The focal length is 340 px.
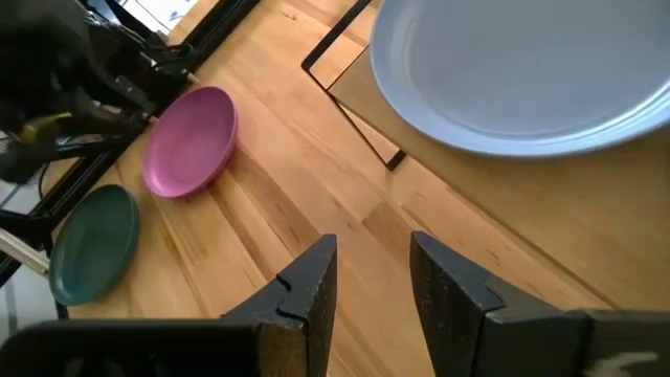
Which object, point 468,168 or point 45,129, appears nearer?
point 468,168

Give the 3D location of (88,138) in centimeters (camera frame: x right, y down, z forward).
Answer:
(-46.4, -9.1, 61.4)

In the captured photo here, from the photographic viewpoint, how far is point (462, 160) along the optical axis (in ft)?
0.70

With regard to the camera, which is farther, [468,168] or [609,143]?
[468,168]

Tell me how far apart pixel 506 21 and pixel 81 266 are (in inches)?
27.12

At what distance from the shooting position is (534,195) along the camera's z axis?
0.624 ft

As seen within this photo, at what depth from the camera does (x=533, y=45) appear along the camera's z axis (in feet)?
0.72

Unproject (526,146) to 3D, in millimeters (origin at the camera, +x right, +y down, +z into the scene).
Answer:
(96, -22, 175)

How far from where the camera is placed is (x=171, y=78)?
62.0 cm

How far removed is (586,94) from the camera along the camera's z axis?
0.19 m

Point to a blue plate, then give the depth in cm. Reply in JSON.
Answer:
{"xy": [534, 63], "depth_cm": 21.6}

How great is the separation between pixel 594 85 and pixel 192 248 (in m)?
0.49

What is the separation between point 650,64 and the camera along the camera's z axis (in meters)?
0.18

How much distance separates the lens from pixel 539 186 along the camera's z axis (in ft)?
0.62

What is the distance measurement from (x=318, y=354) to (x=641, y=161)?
0.645 ft

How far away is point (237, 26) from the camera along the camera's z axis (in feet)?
2.10

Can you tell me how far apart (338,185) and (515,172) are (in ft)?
0.81

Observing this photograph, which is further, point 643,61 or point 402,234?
point 402,234
